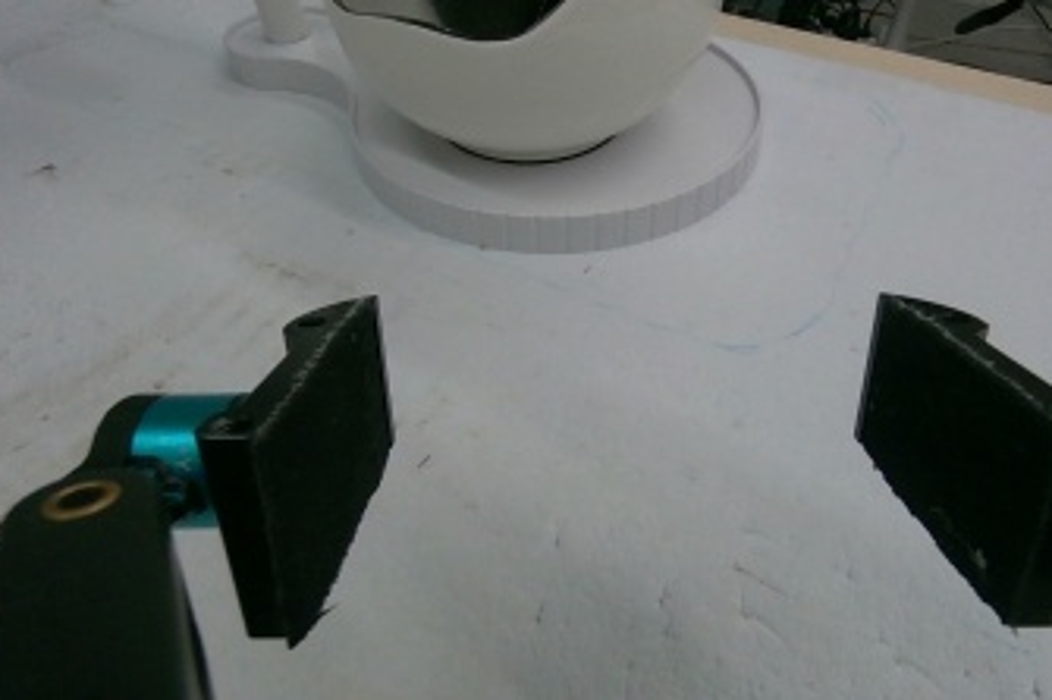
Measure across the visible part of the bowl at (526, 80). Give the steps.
Physical size ~ 9.9 cm
Edge pixels: (368, 81), (676, 81)
Apparent size = 676 - 368 = 308 px
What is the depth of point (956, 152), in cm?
27.3
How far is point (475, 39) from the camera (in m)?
0.188
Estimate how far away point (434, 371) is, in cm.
20.1
